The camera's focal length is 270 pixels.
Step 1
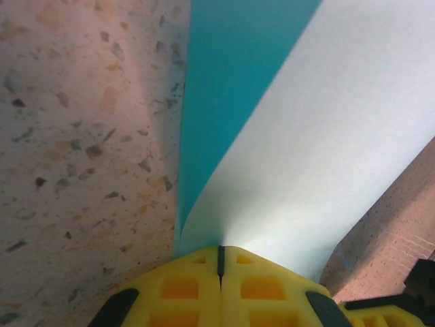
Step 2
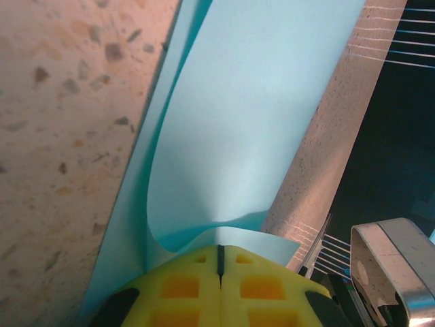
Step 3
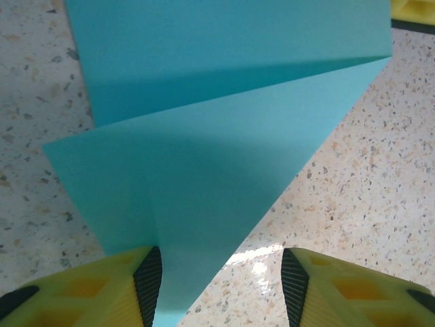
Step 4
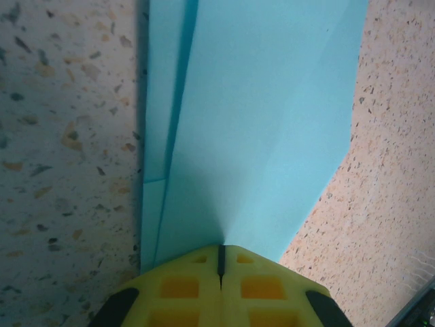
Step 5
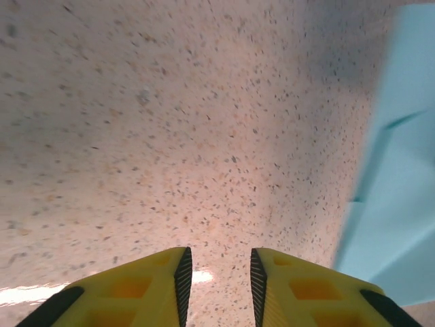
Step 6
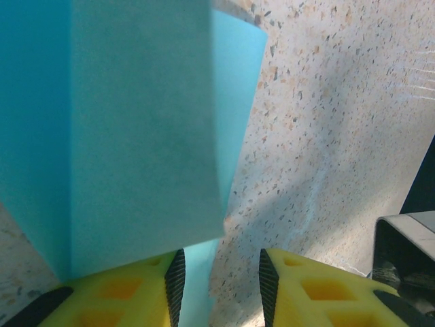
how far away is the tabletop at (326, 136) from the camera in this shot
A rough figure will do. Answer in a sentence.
The camera sees the tabletop at (326, 136) at a depth of 15 cm.
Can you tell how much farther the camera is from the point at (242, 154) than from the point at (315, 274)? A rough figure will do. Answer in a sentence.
From the viewpoint, the point at (242, 154) is farther than the point at (315, 274) by approximately 3 cm.
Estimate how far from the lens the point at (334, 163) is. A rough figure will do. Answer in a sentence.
From where the picture was taken, the point at (334, 163) is about 17 cm away.
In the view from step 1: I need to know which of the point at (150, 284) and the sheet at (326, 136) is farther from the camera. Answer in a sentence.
Depth comparison of the point at (150, 284) and the sheet at (326, 136): the farther is the sheet at (326, 136).
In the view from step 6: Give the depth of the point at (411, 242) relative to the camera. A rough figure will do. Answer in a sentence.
Along the camera's viewing axis, the point at (411, 242) is 9 cm out.
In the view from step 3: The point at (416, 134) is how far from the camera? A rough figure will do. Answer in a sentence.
The point at (416, 134) appears at a camera distance of 15 cm.
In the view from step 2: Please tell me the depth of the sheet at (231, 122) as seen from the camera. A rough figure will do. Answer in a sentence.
The sheet at (231, 122) is at a depth of 7 cm.
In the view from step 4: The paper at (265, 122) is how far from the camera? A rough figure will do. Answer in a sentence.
The depth of the paper at (265, 122) is 9 cm.
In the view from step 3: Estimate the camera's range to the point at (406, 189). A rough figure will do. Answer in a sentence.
The depth of the point at (406, 189) is 15 cm.
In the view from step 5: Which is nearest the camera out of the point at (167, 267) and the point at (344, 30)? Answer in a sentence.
Looking at the point at (167, 267) and the point at (344, 30), the camera sits closer to the point at (167, 267).
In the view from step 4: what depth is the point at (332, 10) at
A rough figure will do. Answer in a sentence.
The point at (332, 10) has a depth from the camera of 9 cm.
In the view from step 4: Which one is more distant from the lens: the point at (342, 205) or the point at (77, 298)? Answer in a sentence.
Comparing the point at (342, 205) with the point at (77, 298), the object at greater depth is the point at (342, 205).
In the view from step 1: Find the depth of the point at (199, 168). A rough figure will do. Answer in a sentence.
The point at (199, 168) appears at a camera distance of 8 cm.
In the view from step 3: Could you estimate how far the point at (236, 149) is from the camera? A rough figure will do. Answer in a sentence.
The point at (236, 149) is at a depth of 10 cm.
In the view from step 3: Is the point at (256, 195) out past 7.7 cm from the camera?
Yes.
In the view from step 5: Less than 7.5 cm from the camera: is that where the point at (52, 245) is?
No.
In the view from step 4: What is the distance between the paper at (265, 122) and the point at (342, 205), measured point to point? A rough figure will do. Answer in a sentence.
Measured in 3D, the distance from the paper at (265, 122) to the point at (342, 205) is 8 cm.
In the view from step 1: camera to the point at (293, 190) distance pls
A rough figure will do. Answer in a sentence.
From the lens, the point at (293, 190) is about 10 cm away.
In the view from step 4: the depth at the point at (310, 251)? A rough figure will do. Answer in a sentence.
The estimated depth of the point at (310, 251) from the camera is 14 cm.
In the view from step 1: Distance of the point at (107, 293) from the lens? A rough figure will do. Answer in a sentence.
From the lens, the point at (107, 293) is about 7 cm away.
